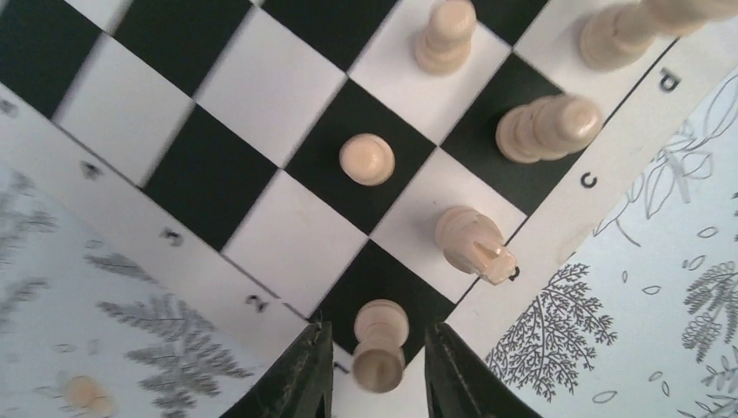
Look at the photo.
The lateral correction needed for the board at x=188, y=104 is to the left.
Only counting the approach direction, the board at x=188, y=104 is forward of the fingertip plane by 56 millimeters.
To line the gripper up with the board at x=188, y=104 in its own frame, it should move 64 millimeters left and 50 millimeters up.
